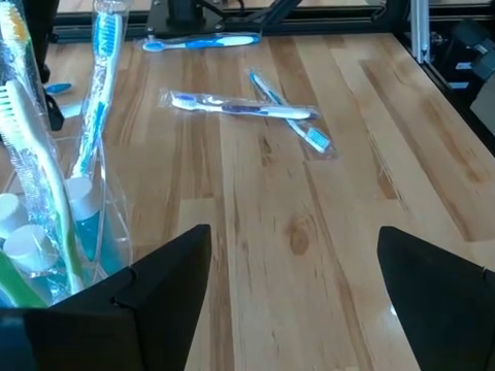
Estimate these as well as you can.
Operator: To keep away from the small blue bottle at 84,196, should the gripper head left or head right?
Robot: right
Operator: On the screen, to get to the small blue bottle at 84,196, which vertical direction does the toothbrush at 12,109 need to take?
Robot: down
Operator: Moving right, would the toothbrush at 12,109 be retreating from the gripper?
Robot: No.
Operator: Moving forward 3 in, would the gripper's fingertips go farther than the toothbrush at 12,109?
Robot: Yes.
